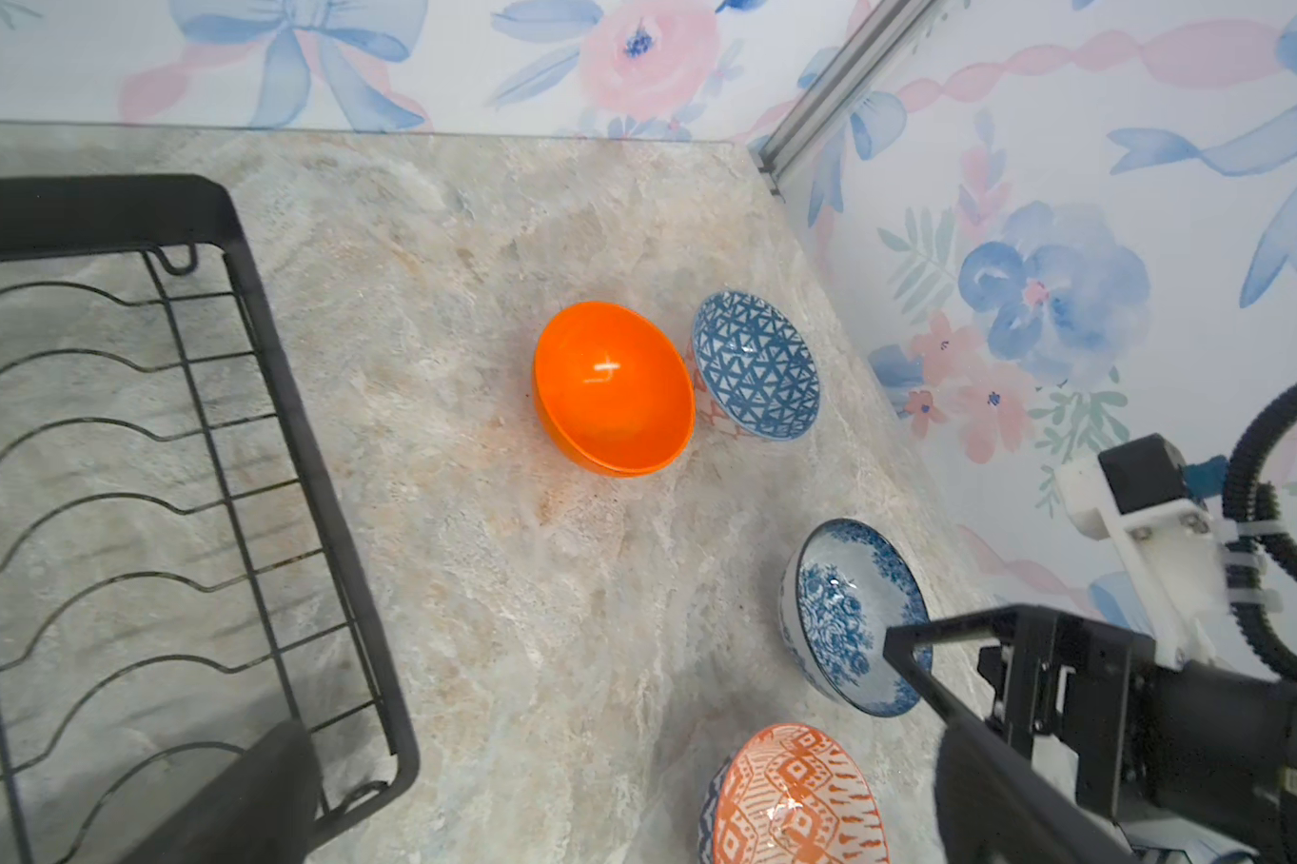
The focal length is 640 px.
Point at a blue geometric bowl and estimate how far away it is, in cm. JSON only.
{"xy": [753, 359], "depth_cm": 52.5}
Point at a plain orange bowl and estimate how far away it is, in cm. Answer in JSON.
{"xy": [614, 386], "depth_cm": 43.3}
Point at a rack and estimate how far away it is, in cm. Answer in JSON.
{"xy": [36, 521], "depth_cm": 27.9}
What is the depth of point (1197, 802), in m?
0.239
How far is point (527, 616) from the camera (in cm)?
37.1
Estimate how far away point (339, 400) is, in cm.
36.9
